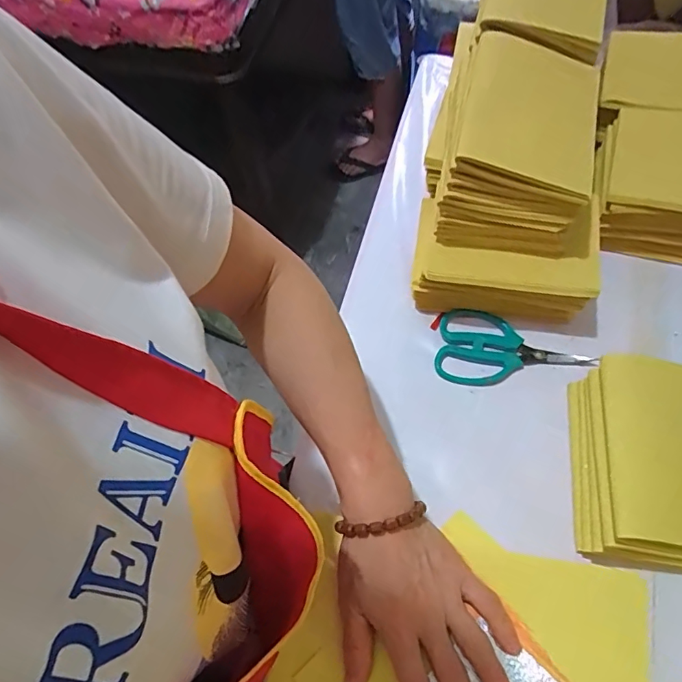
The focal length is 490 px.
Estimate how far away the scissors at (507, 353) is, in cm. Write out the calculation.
Opposite edges: (434, 358), (598, 358)
Real size across the view ≈ 16.3 cm
Apparent size = 598 − 434 = 164 px
Depth = focal length × real size ÷ apparent size = 490 × 16.3 ÷ 164 = 48.7 cm
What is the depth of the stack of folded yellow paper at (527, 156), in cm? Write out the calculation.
Opposite edges: (517, 37), (517, 253)
Real size across the view ≈ 19.9 cm
Apparent size = 253 − 37 = 216 px
Depth = focal length × real size ÷ apparent size = 490 × 19.9 ÷ 216 = 45.1 cm
